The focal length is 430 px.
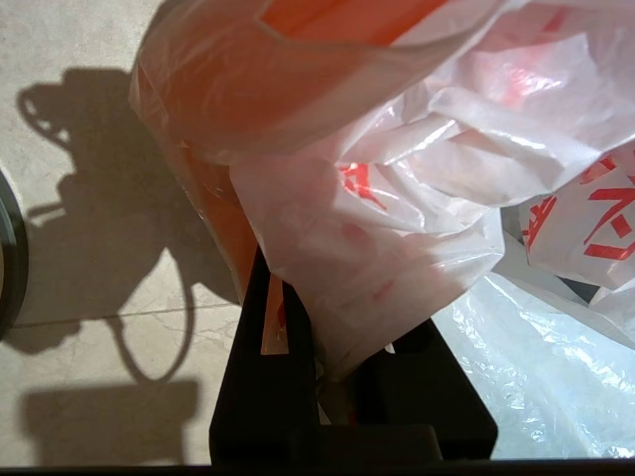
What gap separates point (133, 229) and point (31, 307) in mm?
104

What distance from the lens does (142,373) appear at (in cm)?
37.5

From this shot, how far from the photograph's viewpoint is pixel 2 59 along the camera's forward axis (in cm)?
29.1

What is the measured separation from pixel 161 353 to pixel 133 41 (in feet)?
0.86

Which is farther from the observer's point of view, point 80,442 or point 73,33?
point 80,442

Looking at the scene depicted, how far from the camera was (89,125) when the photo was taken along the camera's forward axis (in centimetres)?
31.8

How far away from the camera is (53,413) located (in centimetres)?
35.4

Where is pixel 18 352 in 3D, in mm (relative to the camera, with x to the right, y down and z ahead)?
(-250, 96, 334)

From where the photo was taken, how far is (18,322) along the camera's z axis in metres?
0.33

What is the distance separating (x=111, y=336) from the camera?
14.08 inches

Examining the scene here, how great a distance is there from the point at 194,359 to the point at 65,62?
26.9cm

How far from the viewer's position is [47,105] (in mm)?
306

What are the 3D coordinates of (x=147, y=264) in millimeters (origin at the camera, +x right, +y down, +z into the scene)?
(-147, 23, 356)

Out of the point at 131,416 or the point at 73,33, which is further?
the point at 131,416

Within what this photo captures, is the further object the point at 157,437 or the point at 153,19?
the point at 157,437

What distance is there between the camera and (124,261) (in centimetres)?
34.8

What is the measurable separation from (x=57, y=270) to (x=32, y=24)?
185 mm

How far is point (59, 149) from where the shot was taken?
0.32 metres

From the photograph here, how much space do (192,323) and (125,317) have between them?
58mm

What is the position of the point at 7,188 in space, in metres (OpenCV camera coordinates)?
(-0.238, -0.038, 0.307)

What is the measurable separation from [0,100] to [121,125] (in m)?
0.09
